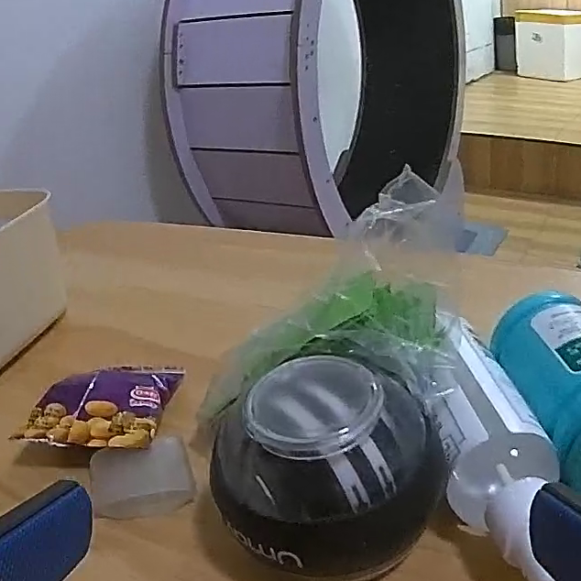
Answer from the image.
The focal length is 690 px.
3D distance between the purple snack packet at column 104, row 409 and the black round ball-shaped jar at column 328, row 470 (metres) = 0.123
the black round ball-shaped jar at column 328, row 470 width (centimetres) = 6.6
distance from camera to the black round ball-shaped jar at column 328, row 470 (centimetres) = 17.7
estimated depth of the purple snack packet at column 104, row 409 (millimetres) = 264
